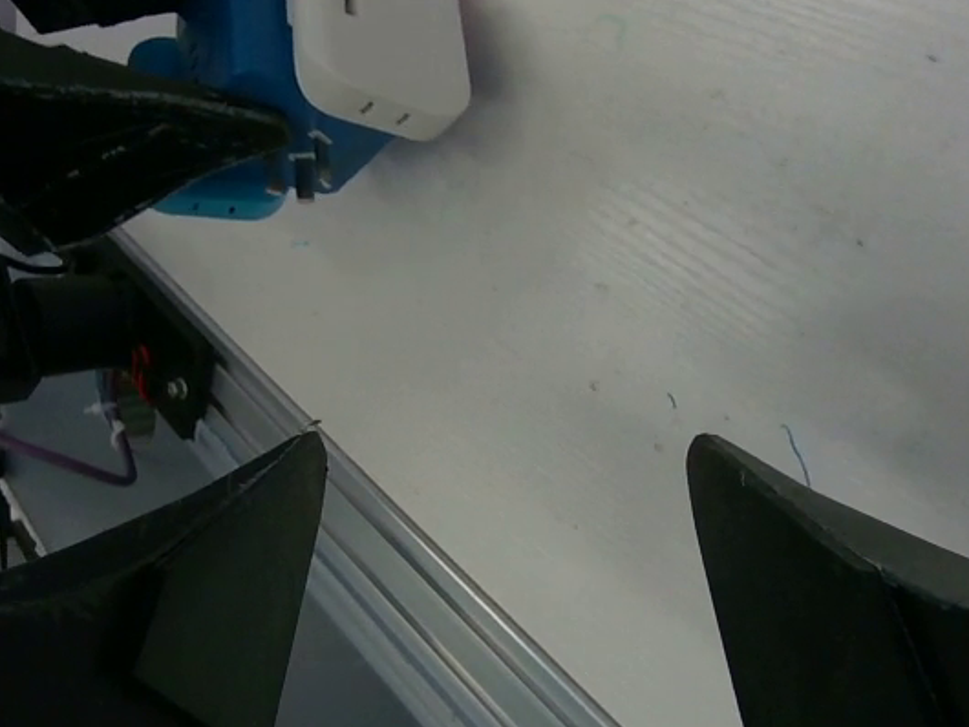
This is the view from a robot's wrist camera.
Operator: If you guide a person facing the camera toward the blue cube socket by clock directions, with 12 straight ahead, is it closer to 3 o'clock or 9 o'clock?
Robot: 3 o'clock
Operator: If you counted objects on each side of the photo's vertical midline, which side's count, right or left, would leave out the blue cube socket?
Robot: Right
